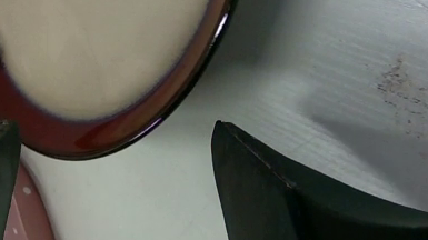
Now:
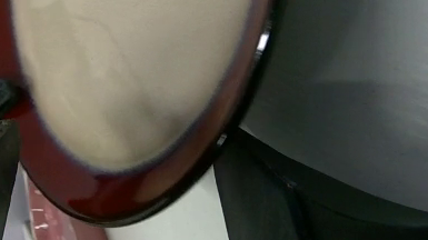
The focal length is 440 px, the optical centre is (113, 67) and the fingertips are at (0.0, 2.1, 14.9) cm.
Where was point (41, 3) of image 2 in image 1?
out of view
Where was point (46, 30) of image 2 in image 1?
[15, 1]
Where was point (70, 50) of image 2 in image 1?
[38, 20]
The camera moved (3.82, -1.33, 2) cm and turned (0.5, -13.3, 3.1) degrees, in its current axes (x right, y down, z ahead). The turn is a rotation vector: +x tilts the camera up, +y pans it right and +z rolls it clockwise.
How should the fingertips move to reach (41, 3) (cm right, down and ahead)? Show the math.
In image 1: out of view, so can't triangulate
Estimated depth: about 23.4 cm
Right of the camera = (x - centre x) * depth / focal length = (41 - 113) * 23.4 / 440 = -3.8 cm
Down from the camera = (y - centre y) * depth / focal length = (3 - 67) * 23.4 / 440 = -3.4 cm
Offset = (right, down, depth) - fingertips = (-3.8, -3.4, 23.4) - (0.0, 2.1, 14.9) = (-3.8, -5.5, 8.5) cm
Between the fingers? no
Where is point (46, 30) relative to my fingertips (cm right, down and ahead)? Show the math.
In image 1: (15, 1)
Lens distortion: small
With the camera's turn undone = (15, 1) rotated by (-0.5, 13.3, -3.1) degrees = (116, 9)
Shift in x = 116 - 46 = 70 px
Pixels from centre = 116 - 113 = 3 px
Depth = (focal length * move right - pixels from centre * move ahead) / shift = (440 * 3.82 - 3 * 2) / 70 = (1680.8 - 6) / 70 = 1674.8 / 70 = 23.9 cm
Right of the camera = (x - centre x) * depth / focal length = (46 - 113) * 23.9 / 440 = -3.6 cm
Down from the camera = (y - centre y) * depth / focal length = (30 - 67) * 23.9 / 440 = -2.0 cm
Offset = (right, down, depth) - fingertips = (-3.6, -2.0, 23.9) - (0.0, 2.1, 14.9) = (-3.6, -4.1, 9.0) cm
Between the fingers? no
